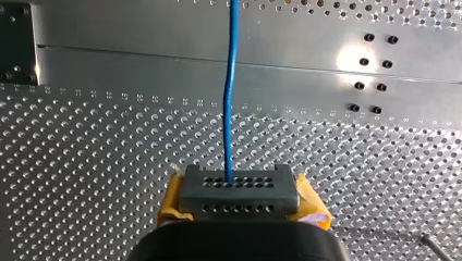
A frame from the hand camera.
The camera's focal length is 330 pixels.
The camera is 43 centimetres above the table.
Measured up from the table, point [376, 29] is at 0 centimetres.
